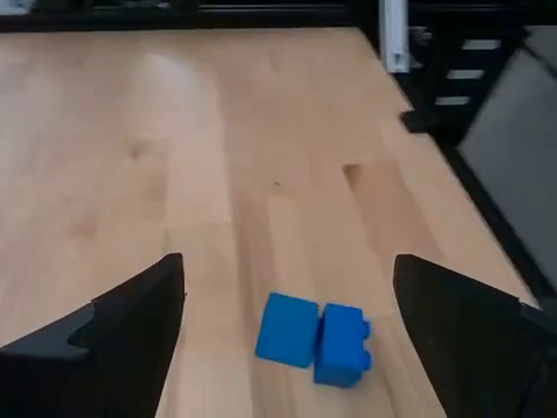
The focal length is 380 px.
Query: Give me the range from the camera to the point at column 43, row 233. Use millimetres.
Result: 243 millimetres
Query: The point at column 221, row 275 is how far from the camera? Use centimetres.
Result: 23.7 centimetres
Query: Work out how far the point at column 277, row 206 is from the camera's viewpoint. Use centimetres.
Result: 27.9 centimetres
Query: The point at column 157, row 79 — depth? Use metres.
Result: 0.372 metres
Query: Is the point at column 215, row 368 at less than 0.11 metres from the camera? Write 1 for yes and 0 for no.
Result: 0
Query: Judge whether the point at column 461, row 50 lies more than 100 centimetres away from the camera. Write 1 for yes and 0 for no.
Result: 0
